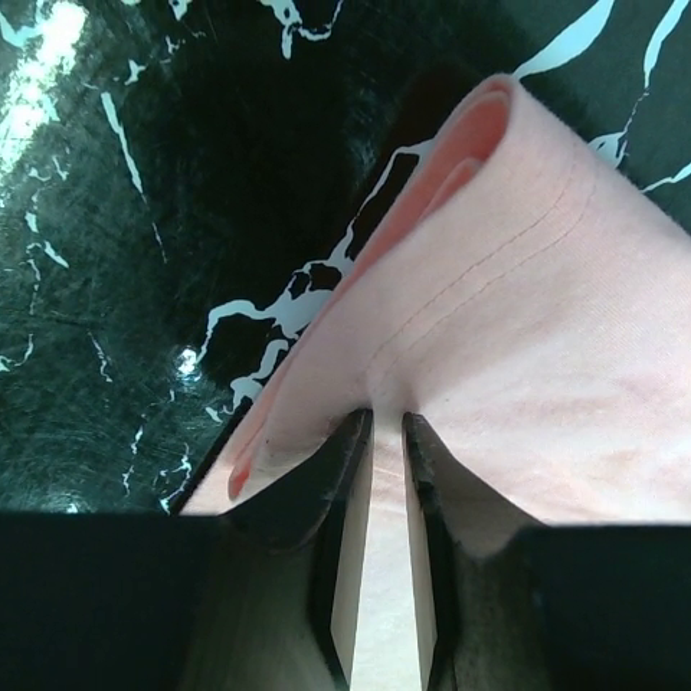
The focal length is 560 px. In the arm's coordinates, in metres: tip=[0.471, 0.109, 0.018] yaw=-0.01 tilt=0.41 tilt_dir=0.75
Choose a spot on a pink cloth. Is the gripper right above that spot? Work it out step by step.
Pink cloth: at (524, 305)
Where the gripper would land: (382, 421)
Offset right in the image ≈ 0.035 m
Offset up in the image ≈ 0.031 m
Image right, in the arm's axes = (cos(yaw), sin(yaw)) = (cos(-0.01), sin(-0.01)) = (1.000, -0.010)
Image up, in the arm's axes = (-sin(yaw), cos(yaw)) = (0.010, 1.000)
Move = offset right × image right + offset up × image up = 0.035 × (1.000, -0.010) + 0.031 × (0.010, 1.000) = (0.035, 0.031) m
Target = tip + move = (0.471, 0.109) + (0.035, 0.031) = (0.506, 0.140) m
Length of the move = √(0.035² + 0.031²) = 0.047 m
Lined up (within 0.02 m)? 0.047 ≥ 0.02, so no
